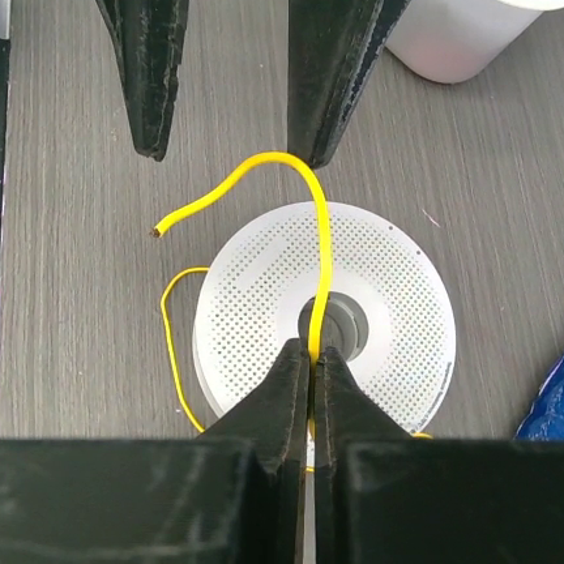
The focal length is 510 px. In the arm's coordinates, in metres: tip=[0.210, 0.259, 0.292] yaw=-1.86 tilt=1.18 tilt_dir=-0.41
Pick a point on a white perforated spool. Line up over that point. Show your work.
White perforated spool: at (260, 281)
Spot straight below the gripper: (217, 412)
Gap right in the picture ≈ 0.018 m
Gap up in the picture ≈ 0.089 m
Picture right, in the arm's axes = (cos(yaw), sin(yaw)) = (cos(-1.86), sin(-1.86)) = (-0.285, -0.958)
Picture up, in the arm's axes = (-sin(yaw), cos(yaw)) = (0.958, -0.285)
Move = gap right · picture right + gap up · picture up = 0.018 · (-0.285, -0.958) + 0.089 · (0.958, -0.285) = (0.080, -0.043) m
Target = tip + move = (0.210, 0.259) + (0.080, -0.043) = (0.290, 0.216) m
Length of the move = √(0.080² + (-0.043)²) = 0.091 m
Lined up to begin with (within 0.02 m)? 0.091 ≥ 0.02, so no
